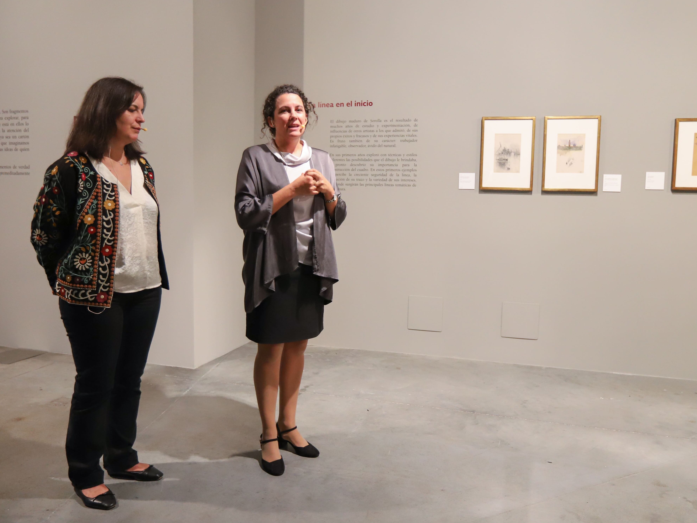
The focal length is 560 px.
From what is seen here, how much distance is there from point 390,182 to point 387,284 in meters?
0.84

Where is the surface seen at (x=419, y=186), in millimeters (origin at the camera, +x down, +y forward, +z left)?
(-610, 4515, -581)

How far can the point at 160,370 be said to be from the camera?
4.16 meters

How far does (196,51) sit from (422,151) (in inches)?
72.8

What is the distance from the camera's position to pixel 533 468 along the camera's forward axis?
107 inches

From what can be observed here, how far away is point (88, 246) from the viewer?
7.07 ft

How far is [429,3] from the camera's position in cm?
432

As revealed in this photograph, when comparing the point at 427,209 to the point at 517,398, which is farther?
the point at 427,209

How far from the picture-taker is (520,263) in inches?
171

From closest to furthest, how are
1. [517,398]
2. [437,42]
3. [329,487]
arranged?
[329,487] → [517,398] → [437,42]

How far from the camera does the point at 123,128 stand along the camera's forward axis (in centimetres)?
224

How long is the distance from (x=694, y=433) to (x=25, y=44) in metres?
5.37

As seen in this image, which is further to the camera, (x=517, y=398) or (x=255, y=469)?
(x=517, y=398)

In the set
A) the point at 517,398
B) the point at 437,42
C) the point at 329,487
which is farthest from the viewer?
the point at 437,42

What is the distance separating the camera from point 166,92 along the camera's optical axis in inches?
161

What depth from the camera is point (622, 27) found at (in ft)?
13.0

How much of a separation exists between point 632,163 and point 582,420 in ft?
6.41

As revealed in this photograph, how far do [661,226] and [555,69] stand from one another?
1.40 meters

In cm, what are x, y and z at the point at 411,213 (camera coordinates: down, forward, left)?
(-39, 455, -52)

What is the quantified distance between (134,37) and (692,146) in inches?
161

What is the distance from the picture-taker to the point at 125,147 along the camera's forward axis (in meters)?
2.36

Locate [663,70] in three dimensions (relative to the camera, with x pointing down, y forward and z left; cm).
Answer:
(-137, 392, -226)
